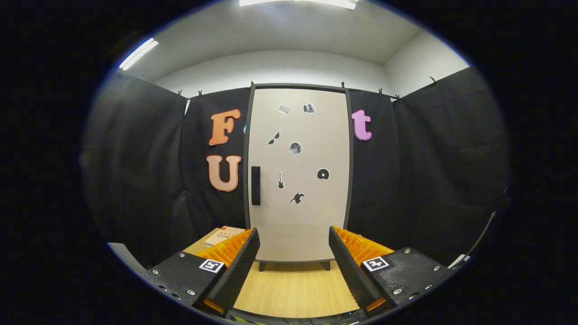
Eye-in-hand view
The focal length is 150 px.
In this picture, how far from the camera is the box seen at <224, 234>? roughly 71.6 cm
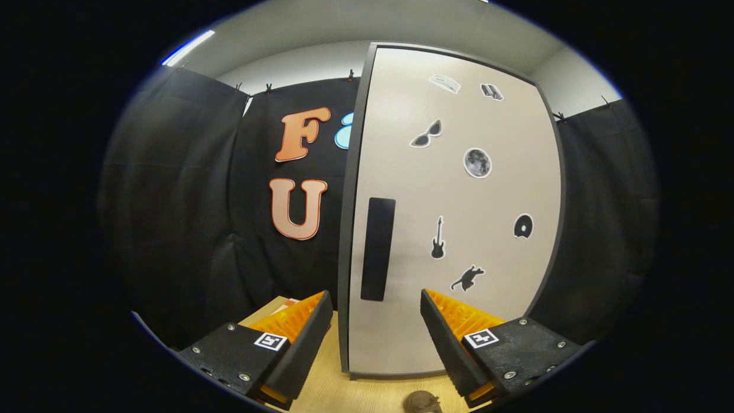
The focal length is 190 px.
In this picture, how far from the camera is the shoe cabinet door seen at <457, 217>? roughly 23.6 cm
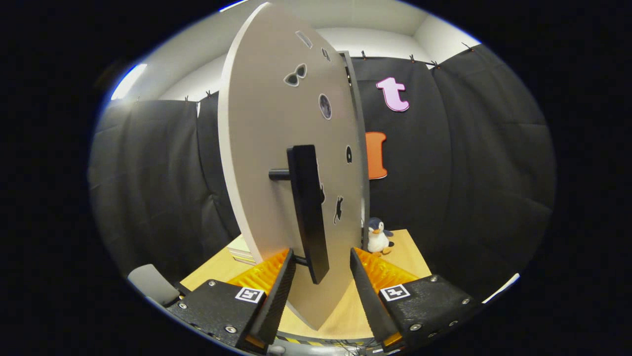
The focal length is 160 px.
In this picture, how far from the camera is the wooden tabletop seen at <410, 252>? roughly 55.2 cm
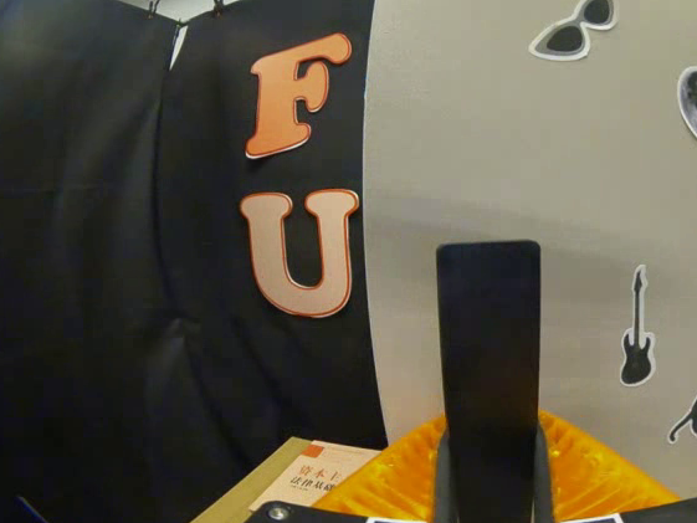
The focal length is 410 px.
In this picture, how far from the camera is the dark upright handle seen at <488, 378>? roughly 13.1 cm
